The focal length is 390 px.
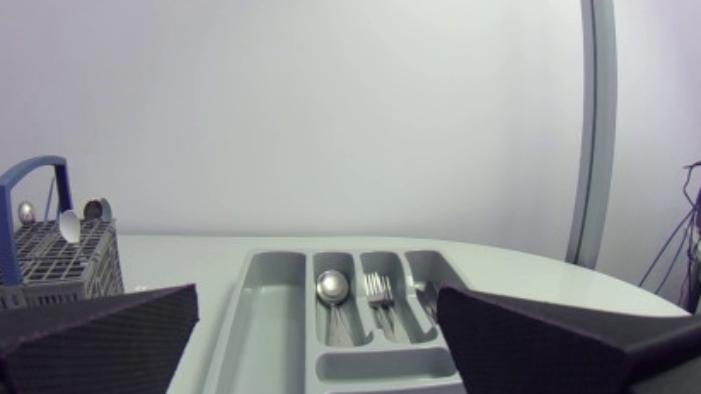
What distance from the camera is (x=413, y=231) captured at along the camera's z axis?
0.853m

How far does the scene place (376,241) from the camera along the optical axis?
2.588 feet

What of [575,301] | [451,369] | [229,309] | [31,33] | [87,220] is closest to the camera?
[451,369]

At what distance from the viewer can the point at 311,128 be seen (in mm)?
777

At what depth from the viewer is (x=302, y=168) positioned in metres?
0.792

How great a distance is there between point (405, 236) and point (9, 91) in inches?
40.34

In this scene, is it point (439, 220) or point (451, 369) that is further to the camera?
point (439, 220)

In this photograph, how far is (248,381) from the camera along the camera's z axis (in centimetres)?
33.8

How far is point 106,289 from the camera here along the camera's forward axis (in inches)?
14.32

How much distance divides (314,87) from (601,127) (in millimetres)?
566

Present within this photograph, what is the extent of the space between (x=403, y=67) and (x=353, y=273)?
1.533 ft

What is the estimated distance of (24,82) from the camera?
2.122 ft

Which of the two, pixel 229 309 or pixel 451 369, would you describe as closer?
pixel 451 369

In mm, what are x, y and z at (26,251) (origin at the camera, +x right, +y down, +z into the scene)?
(-344, 60, 305)

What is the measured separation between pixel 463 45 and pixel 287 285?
0.615 metres

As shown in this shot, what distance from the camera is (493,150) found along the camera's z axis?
84.0cm

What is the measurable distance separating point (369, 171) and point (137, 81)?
531 mm

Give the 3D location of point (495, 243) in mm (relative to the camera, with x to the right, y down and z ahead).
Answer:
(350, 110, 887)

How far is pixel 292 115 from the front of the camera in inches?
30.12

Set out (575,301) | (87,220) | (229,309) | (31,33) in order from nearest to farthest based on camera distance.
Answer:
(229,309)
(87,220)
(575,301)
(31,33)

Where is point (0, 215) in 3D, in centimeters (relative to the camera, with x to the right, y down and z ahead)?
(-25.8, 1.4, 20.1)

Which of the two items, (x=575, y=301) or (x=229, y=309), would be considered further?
(x=575, y=301)

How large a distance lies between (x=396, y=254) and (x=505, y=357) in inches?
18.98
